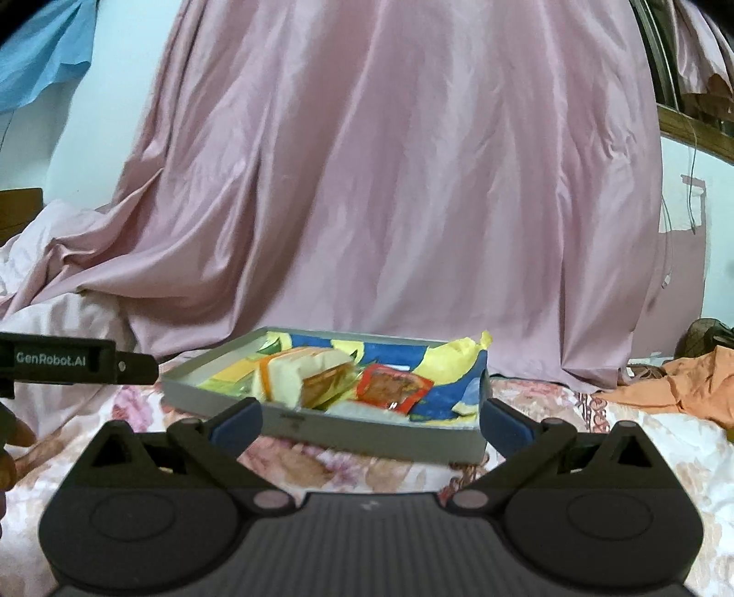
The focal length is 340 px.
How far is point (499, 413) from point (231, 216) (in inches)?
20.84

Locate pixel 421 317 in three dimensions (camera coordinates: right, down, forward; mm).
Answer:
(89, -2, 597)

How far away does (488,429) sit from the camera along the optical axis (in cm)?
11.5

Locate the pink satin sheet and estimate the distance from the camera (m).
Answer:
[390, 184], 0.544 m

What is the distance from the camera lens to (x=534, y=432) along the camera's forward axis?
3.41 inches

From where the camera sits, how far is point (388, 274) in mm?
575

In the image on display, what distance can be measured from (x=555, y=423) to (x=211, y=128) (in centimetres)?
69.5

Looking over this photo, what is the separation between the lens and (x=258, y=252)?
1.733 ft

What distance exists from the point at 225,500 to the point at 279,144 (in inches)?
21.49

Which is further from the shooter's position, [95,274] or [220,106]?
[220,106]

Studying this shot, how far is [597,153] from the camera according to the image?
459 millimetres

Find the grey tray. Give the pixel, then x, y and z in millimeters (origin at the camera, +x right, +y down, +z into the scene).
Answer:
[367, 430], at (-3, 90, 265)

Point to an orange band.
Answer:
[266,380]

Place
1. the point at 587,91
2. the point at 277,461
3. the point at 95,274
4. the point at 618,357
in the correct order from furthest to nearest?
1. the point at 618,357
2. the point at 587,91
3. the point at 95,274
4. the point at 277,461

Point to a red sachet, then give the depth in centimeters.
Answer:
[395,384], 35.8 centimeters

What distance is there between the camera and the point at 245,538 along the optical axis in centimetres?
4.3

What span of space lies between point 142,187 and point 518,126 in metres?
0.67

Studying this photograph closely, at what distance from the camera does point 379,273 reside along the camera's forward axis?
58.2cm

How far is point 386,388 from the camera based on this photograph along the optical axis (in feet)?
1.12

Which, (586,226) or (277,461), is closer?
(277,461)

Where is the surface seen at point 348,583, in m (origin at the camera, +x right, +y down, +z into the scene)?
(-0.003, 0.036, 0.036)
